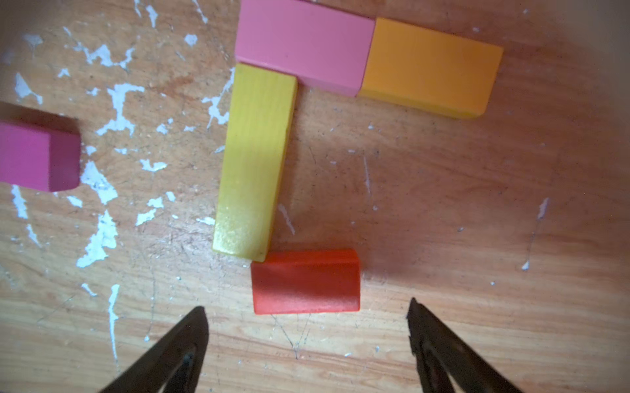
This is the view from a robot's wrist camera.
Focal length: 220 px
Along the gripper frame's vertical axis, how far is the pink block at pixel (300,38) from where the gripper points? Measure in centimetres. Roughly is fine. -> up by 10
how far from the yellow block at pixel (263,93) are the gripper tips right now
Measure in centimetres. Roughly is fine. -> 10
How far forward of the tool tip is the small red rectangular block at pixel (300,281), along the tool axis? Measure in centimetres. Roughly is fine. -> 2
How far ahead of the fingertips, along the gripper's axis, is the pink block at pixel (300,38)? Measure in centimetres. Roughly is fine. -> 6
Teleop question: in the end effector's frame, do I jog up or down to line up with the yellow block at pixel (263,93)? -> up
